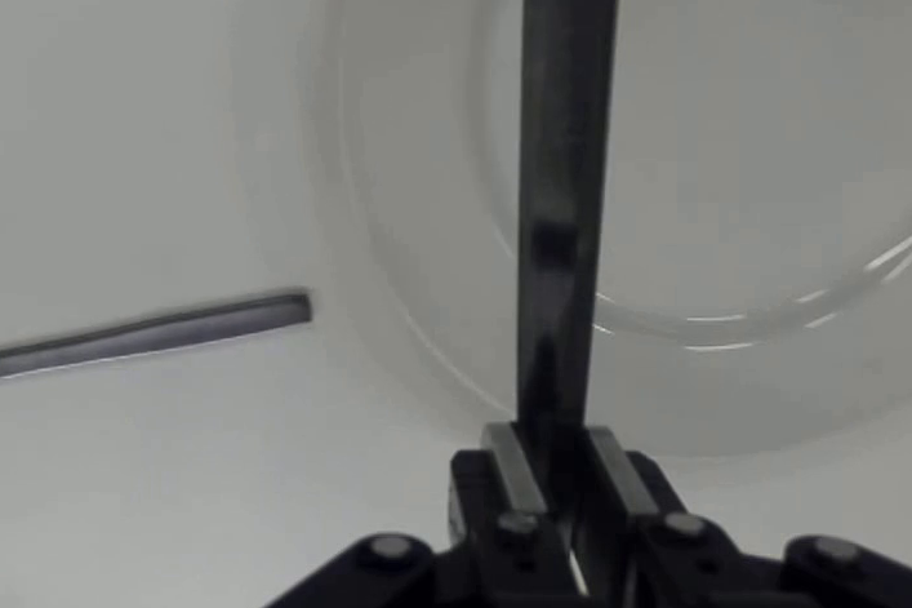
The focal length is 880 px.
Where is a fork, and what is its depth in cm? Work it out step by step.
Pixel: (565, 160)
Opposite edges: (519, 179), (604, 182)
Size in pixels = sqrt((604 - 519)^2 + (182 - 179)^2) = 85 px
Real size ≈ 1.4 cm
Depth = focal length * real size / size in pixels = 880 * 1.4 / 85 = 14.5 cm
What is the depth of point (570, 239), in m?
0.152
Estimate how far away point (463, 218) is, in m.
0.275
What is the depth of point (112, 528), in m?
0.323
